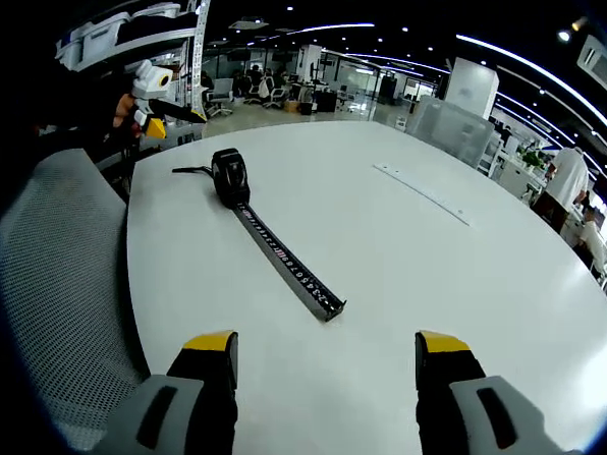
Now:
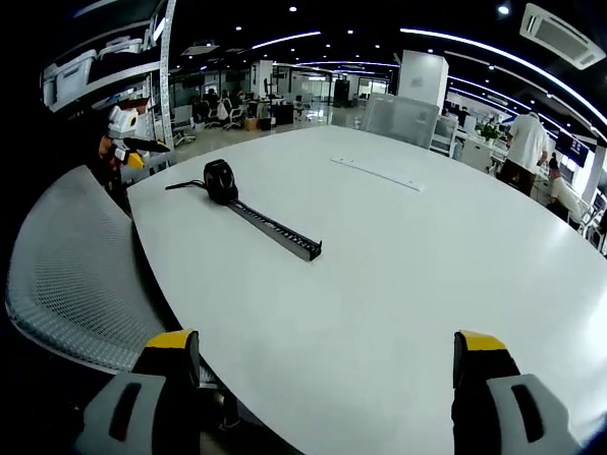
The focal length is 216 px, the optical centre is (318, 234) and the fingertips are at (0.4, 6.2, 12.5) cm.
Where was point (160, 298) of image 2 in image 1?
[128, 315]
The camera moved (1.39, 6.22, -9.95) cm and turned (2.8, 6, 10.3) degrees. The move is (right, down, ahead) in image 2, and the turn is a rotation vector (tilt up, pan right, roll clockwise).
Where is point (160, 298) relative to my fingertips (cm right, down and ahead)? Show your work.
In image 1: (128, 315)
Lens distortion: too large to triangulate
Depth ~ 24.0 cm
Right of the camera ~ -22.8 cm
Down from the camera ~ 9.3 cm
From the fingertips = (right, down, depth) - fingertips = (-22.8, 9.3, 24.0) - (0.4, 6.2, 12.5) = (-23.2, 3.1, 11.5) cm
Is that point where the fingertips would close? no
